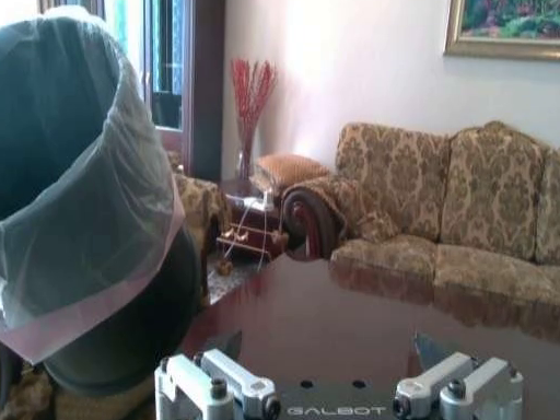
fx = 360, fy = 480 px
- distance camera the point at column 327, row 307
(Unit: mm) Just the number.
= 1138
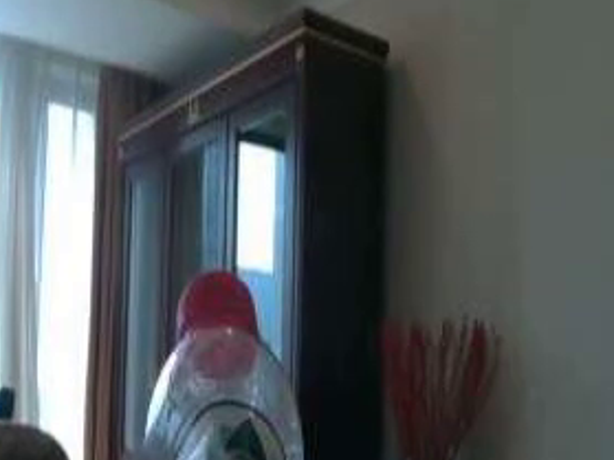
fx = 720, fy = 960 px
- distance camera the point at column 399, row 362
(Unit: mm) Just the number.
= 2423
